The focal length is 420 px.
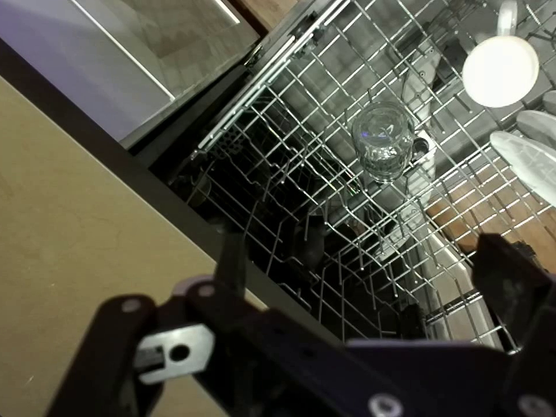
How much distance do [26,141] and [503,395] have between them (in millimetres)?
395

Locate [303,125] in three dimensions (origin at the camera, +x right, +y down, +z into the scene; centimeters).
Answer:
(4.0, -13.1, 66.8)

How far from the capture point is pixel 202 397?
19.75 inches

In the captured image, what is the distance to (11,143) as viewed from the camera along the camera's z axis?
36.6 centimetres

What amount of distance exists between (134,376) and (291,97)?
59.8cm

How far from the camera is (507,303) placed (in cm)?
13.8

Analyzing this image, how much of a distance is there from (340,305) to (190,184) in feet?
1.128

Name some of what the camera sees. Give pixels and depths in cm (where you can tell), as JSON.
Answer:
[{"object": "white mug", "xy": [500, 72], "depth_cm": 49.0}, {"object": "clear glass mug", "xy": [383, 138]}]

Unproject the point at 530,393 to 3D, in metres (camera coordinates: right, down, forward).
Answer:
(0.043, 0.032, 0.072)

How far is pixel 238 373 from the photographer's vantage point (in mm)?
97

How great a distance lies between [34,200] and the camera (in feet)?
1.281

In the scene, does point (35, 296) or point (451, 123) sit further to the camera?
point (451, 123)

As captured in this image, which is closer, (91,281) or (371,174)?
(91,281)

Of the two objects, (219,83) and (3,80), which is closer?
(3,80)

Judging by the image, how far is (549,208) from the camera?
0.683 m

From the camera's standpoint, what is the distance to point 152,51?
58.4cm

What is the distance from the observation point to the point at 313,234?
2.332 ft
